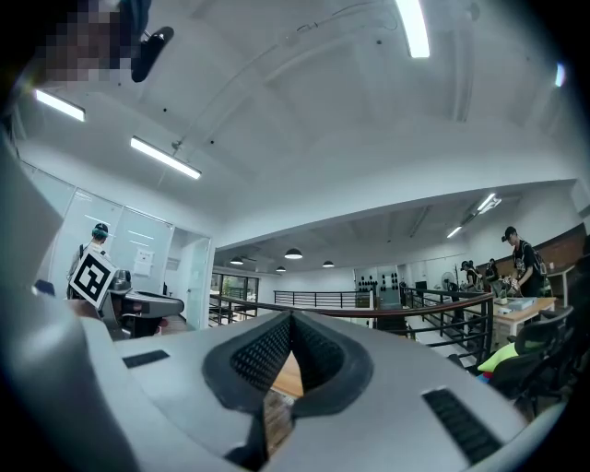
Euclidean the point at x=364, y=174–the point at x=377, y=130 (feet):
3
larger camera distance the point at x=364, y=174 or the point at x=170, y=190:
point at x=170, y=190
lens-to-point at x=217, y=125 distance (feet):
6
sensor-to-point at x=229, y=117 distance (feet):
6
the point at x=316, y=204/the point at x=315, y=309 farther from lens:
point at x=316, y=204
